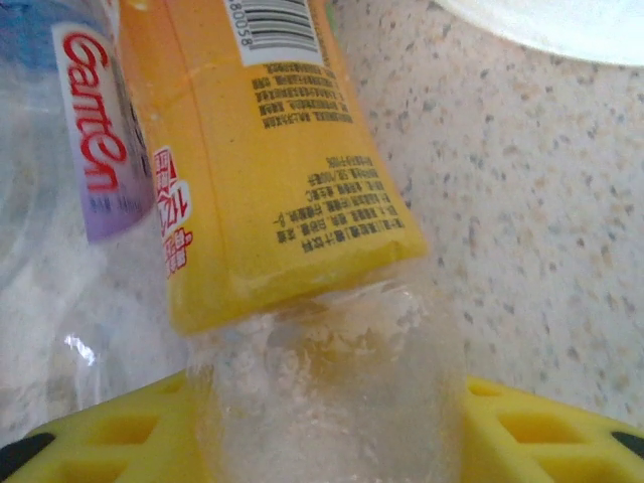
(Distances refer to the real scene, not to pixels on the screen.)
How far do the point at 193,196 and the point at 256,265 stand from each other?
20mm

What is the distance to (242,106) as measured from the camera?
0.08 metres

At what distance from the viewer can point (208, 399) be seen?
70 millimetres

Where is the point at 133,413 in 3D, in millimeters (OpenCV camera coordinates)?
(-34, 30, 70)

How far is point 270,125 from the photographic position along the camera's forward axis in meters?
0.08

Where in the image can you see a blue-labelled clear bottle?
(91, 151)

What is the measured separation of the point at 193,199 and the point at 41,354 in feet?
0.40

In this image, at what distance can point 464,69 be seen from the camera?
0.13 meters

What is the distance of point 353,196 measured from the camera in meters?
0.08

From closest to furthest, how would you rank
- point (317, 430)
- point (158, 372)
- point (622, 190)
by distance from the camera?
point (317, 430) < point (622, 190) < point (158, 372)

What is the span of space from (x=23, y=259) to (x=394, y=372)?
0.16m

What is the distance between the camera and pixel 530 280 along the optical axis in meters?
0.12

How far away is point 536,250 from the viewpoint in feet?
0.39

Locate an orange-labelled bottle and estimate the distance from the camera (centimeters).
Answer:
(272, 151), 7.7 centimeters

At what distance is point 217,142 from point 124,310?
3.77 inches

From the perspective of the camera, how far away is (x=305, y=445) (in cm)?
6.5

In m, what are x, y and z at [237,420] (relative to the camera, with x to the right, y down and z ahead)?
(-0.015, 0.030, 0.067)

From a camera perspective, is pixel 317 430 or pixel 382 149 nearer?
pixel 317 430
